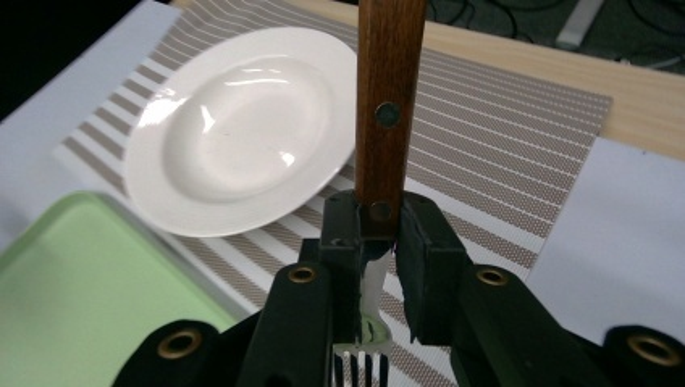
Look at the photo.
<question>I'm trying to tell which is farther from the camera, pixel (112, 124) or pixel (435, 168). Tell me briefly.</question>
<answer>Pixel (112, 124) is the more distant one.</answer>
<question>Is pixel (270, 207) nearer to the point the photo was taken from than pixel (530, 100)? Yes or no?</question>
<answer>yes</answer>
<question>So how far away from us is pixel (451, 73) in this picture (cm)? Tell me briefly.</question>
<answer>About 30.8cm from the camera.</answer>
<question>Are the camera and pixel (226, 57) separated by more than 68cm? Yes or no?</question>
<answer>no</answer>
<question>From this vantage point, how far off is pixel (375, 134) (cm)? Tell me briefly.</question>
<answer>It's about 7.7cm away.</answer>
